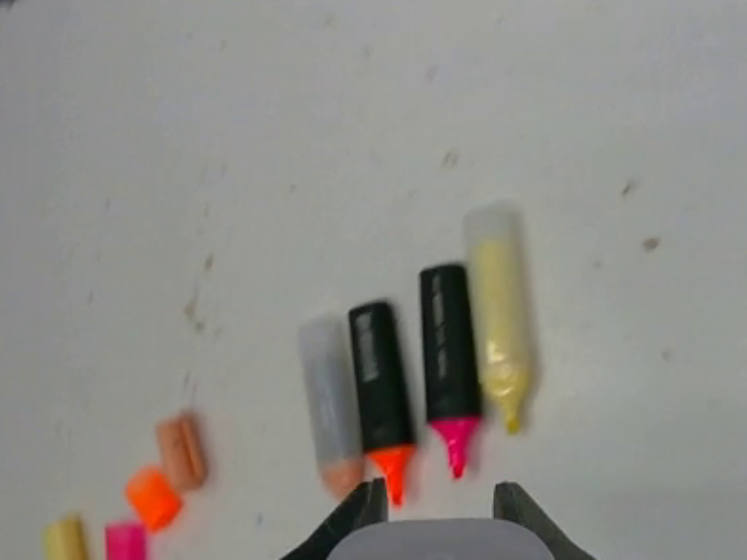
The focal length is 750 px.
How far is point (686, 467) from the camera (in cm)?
30.3
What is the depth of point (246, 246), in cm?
42.1
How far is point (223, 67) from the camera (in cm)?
43.6
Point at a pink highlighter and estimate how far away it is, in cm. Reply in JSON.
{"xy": [452, 376], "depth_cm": 33.8}
